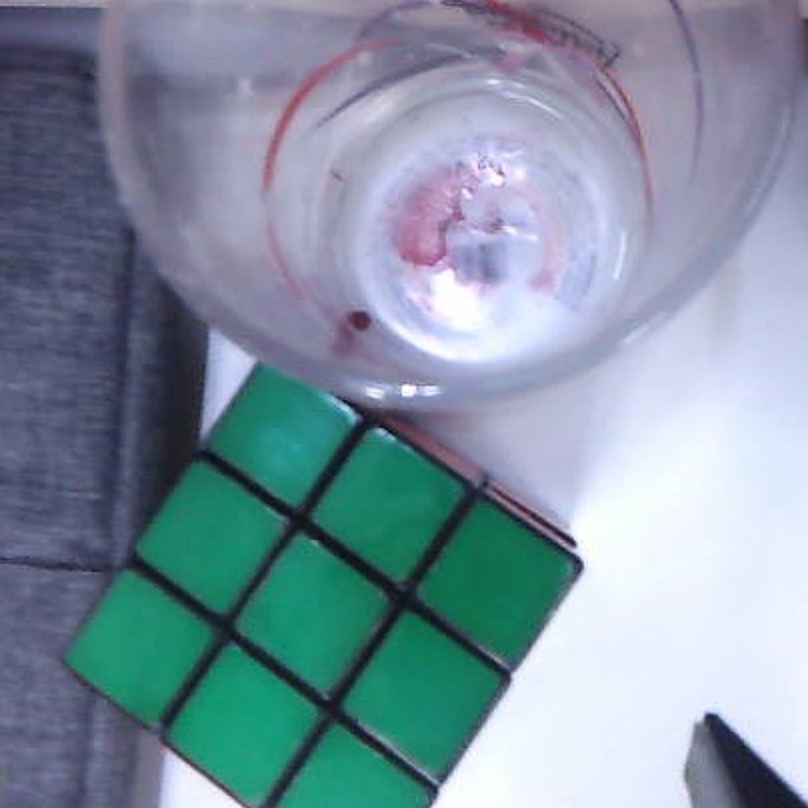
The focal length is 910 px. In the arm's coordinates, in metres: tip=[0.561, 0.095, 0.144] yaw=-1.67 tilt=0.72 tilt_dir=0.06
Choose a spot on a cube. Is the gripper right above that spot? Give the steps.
Cube: pixel (141, 641)
Where the gripper would land: (430, 646)
Gap right in the image: about -0.053 m
Gap up in the image: about -0.001 m
Image right, in the arm's axes = (cos(yaw), sin(yaw)) = (cos(-1.67), sin(-1.67)) = (-0.099, -0.995)
Image up, in the arm's axes = (-sin(yaw), cos(yaw)) = (0.995, -0.099)
Move = gap right * image right + gap up * image up = -0.053 * (-0.099, -0.995) + (-0.001) * (0.995, -0.099) = (0.004, 0.053) m
New position = tip + move = (0.561, 0.095) + (0.004, 0.053) = (0.565, 0.148) m
Distance to move = sqrt(0.004^2 + 0.053^2) = 0.053 m
Lined up (within 0.02 m)? 0.053 >= 0.02, so no
